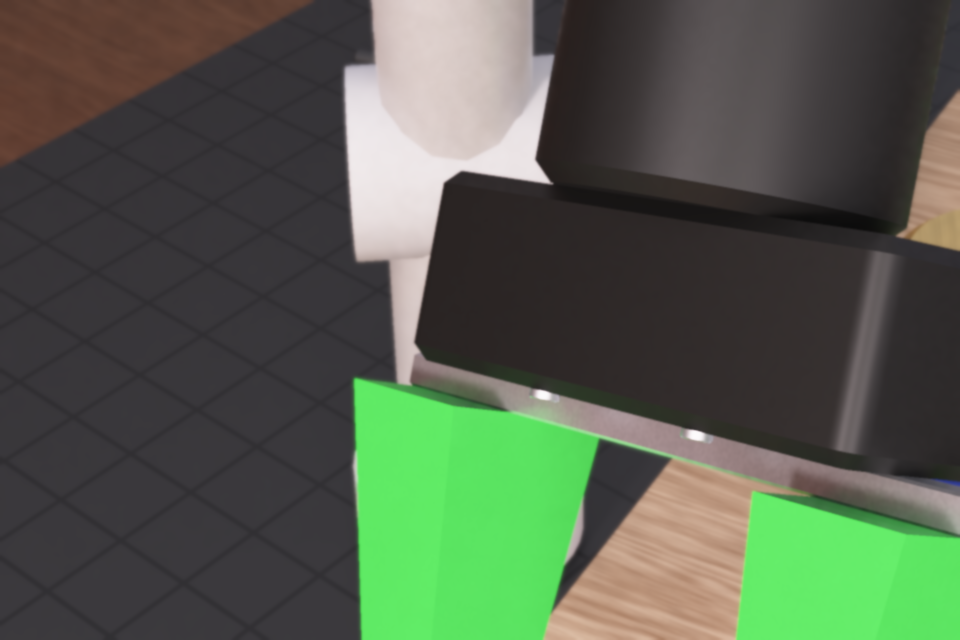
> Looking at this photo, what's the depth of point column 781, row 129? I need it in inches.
around 12.0 inches
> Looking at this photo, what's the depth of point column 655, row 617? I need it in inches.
around 26.1 inches
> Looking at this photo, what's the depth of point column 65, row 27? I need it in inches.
around 101.9 inches
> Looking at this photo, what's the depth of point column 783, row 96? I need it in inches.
around 12.0 inches
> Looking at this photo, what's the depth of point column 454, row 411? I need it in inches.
around 13.7 inches
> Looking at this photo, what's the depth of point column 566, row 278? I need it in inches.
around 13.1 inches
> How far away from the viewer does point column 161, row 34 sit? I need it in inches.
around 101.2 inches
